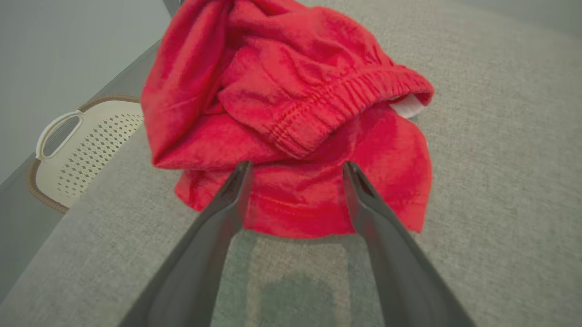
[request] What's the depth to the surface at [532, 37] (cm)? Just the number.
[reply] 19.7
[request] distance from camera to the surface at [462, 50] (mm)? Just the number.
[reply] 186
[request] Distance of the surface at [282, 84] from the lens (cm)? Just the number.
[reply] 9.4
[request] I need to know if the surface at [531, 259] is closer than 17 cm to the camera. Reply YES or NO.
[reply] YES
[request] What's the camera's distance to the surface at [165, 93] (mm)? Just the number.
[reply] 105
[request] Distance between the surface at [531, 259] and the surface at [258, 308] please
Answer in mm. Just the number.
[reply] 136
